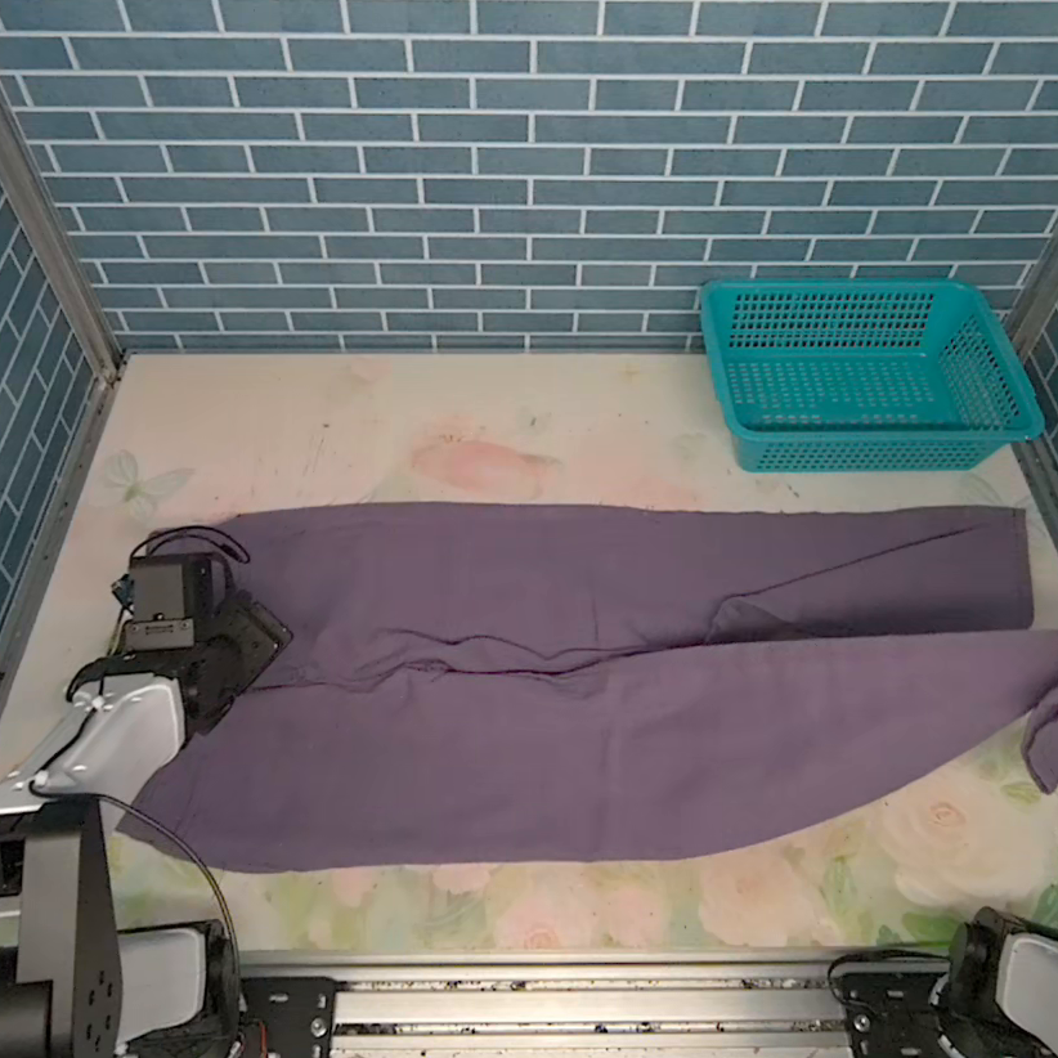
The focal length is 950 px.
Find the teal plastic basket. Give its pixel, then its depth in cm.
(906, 376), 121.8 cm
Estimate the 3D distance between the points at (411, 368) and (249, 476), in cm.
25.1
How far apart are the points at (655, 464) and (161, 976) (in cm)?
72.1
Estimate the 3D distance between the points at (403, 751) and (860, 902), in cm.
42.7
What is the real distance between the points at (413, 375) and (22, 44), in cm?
54.8
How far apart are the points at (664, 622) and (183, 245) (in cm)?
71.4
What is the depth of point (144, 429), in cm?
116.4
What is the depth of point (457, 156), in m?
1.044
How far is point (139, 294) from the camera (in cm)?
119.8
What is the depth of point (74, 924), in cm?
42.8
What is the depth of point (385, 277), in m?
1.181
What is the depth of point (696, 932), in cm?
80.4
